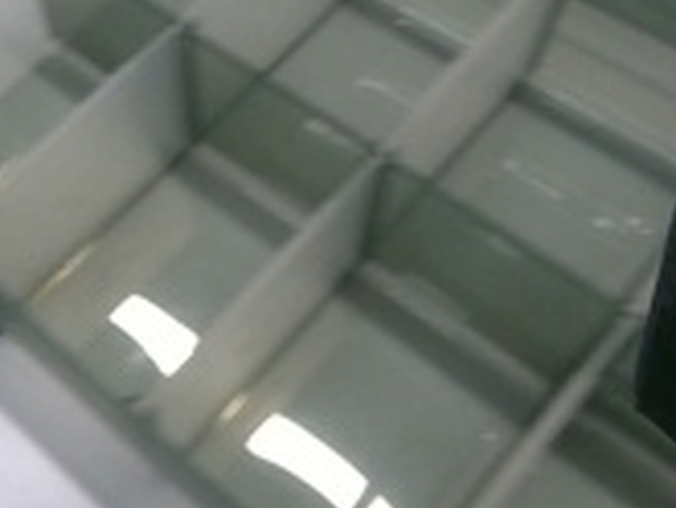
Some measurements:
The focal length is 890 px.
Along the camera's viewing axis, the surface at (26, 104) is 20.9 cm out.
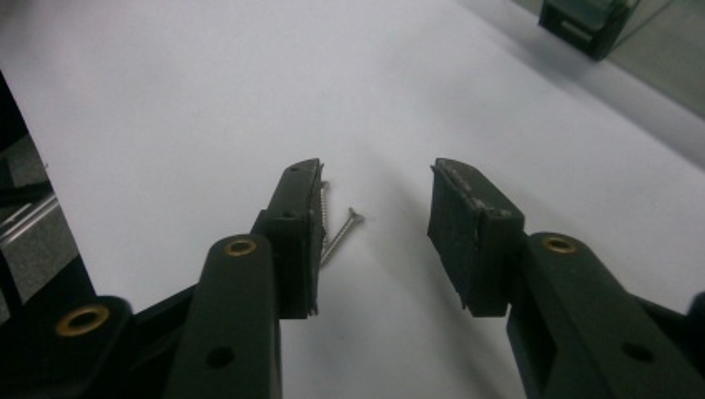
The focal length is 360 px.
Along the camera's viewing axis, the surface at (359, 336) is 11.6 cm out.
